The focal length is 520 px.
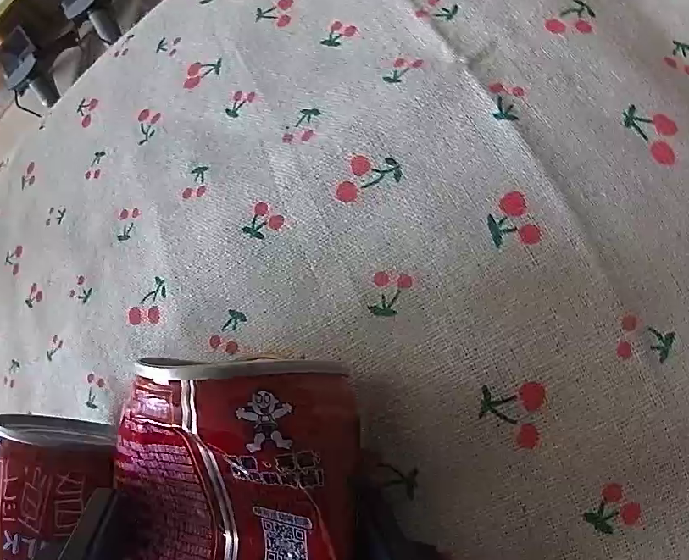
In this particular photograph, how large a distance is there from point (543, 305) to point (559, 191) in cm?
2.7

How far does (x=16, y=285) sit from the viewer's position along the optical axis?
0.197 m

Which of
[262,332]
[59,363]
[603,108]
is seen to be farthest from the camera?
[59,363]

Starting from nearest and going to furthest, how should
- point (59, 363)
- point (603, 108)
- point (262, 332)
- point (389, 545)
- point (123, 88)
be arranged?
point (389, 545)
point (603, 108)
point (262, 332)
point (59, 363)
point (123, 88)

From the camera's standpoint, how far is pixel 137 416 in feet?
0.319

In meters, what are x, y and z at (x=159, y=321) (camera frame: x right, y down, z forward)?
(-0.057, 0.012, 0.154)

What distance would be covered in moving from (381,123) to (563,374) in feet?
0.259

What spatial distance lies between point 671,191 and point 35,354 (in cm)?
21.9

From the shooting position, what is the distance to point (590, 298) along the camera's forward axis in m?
0.106

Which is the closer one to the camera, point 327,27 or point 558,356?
point 558,356

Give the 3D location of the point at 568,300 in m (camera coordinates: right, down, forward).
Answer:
(0.050, 0.003, 0.108)

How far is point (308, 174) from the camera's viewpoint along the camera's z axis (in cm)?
14.3

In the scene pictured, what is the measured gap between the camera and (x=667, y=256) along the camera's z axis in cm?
10.1

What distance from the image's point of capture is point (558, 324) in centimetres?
10.8

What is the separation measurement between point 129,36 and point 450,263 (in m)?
0.179

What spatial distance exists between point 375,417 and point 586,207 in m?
0.070

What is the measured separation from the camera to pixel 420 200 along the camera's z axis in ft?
0.425

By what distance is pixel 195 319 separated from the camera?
14.9cm

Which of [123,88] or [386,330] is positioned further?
[123,88]

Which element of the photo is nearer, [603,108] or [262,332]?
[603,108]

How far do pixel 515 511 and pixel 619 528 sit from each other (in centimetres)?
2.4

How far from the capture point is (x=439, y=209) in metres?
0.127

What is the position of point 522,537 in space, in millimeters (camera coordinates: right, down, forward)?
(41, 52, 98)
